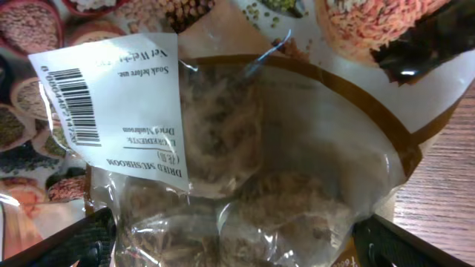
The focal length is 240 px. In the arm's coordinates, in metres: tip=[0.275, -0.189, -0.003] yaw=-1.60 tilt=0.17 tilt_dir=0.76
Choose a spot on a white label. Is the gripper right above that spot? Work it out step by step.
White label: at (109, 78)
Going straight down, the gripper lands at: (234, 221)
Gap right in the image ≈ -0.035 m
Gap up in the image ≈ 0.056 m
Image right, in the arm's axes = (cos(yaw), sin(yaw)) = (cos(-1.60), sin(-1.60)) = (-0.029, -1.000)
Image up, in the arm's axes = (-sin(yaw), cos(yaw)) = (1.000, -0.029)
Move = gap right × image right + gap up × image up = -0.035 × (-0.029, -1.000) + 0.056 × (1.000, -0.029) = (0.057, 0.033) m
New position = tip + move = (0.275, -0.189) + (0.057, 0.033) = (0.332, -0.156) m
Length of the move = √(0.057² + 0.033²) = 0.066 m
Lined up (within 0.02 m)? 0.066 ≥ 0.02, so no
